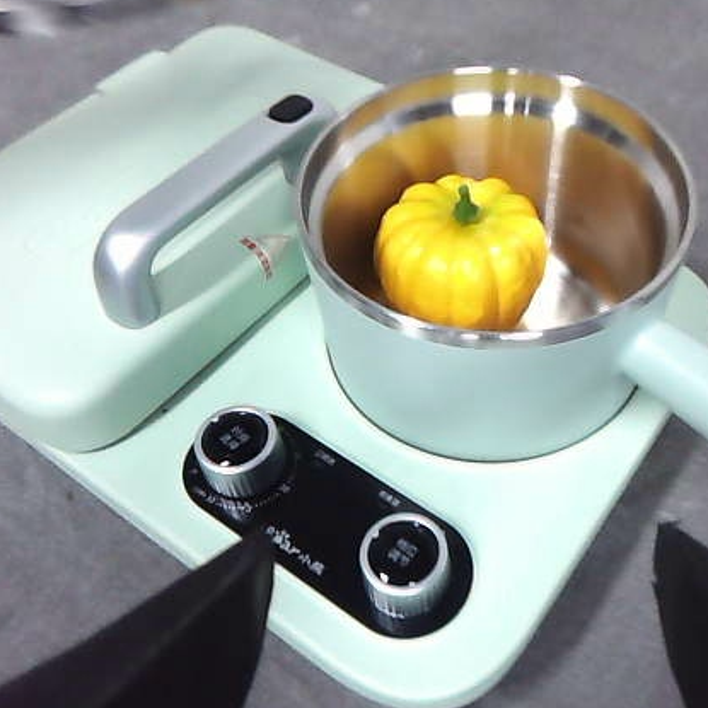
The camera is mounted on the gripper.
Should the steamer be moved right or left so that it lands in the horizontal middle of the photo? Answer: Left
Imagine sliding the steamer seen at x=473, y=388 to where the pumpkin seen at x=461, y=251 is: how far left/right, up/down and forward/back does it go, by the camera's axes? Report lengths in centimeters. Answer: Left 0.4 centimeters, up 5.8 centimeters and forward 4.9 centimeters
